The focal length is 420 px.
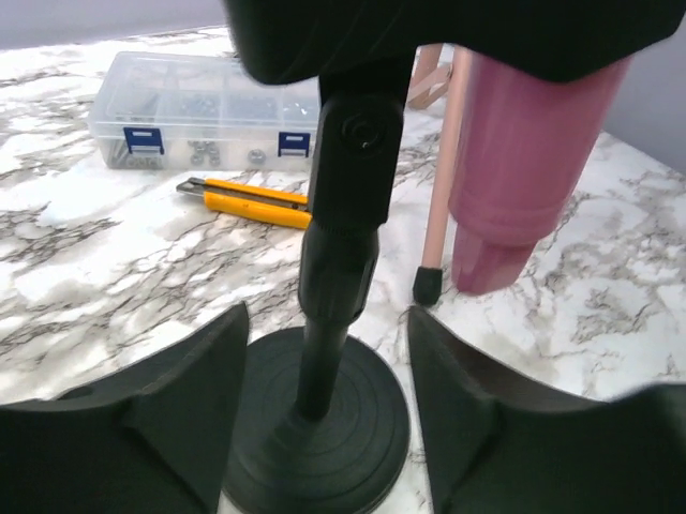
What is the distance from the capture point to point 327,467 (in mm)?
203

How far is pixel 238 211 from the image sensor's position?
12.80 inches

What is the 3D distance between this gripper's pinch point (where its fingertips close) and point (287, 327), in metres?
0.13

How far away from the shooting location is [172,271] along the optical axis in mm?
287

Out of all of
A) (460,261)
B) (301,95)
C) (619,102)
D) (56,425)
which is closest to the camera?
(56,425)

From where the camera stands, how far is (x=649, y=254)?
374 millimetres

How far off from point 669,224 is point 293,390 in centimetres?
40.8

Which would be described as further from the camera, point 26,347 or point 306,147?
point 306,147

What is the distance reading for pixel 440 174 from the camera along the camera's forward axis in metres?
0.28

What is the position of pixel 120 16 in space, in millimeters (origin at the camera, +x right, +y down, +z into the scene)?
(-286, -312, 526)

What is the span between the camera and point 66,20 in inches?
19.51

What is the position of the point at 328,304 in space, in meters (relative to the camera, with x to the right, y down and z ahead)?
(-0.006, 0.014, 0.135)

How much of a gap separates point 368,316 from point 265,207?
11.6 cm

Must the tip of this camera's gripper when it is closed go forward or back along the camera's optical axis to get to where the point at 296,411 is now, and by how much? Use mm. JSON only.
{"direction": "forward", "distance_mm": 68}

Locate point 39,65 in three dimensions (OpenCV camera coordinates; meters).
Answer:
(-0.330, -0.211, 0.447)

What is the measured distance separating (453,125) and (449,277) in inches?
4.38

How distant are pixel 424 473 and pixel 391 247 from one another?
16.7 cm

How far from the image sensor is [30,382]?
0.22 metres

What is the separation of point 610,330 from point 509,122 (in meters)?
0.28

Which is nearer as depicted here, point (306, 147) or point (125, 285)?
point (125, 285)

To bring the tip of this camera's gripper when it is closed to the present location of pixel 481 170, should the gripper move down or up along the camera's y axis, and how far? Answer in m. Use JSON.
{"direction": "up", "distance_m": 0.041}

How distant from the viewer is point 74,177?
0.34 metres

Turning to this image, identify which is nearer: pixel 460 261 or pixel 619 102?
pixel 460 261

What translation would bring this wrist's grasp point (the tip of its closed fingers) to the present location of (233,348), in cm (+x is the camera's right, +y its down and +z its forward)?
(-2.7, 0.7, -2.5)

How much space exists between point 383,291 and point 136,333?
162mm

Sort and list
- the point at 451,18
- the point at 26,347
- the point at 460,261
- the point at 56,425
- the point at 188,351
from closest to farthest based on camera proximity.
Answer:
the point at 56,425
the point at 451,18
the point at 188,351
the point at 460,261
the point at 26,347

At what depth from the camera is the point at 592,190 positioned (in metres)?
0.43
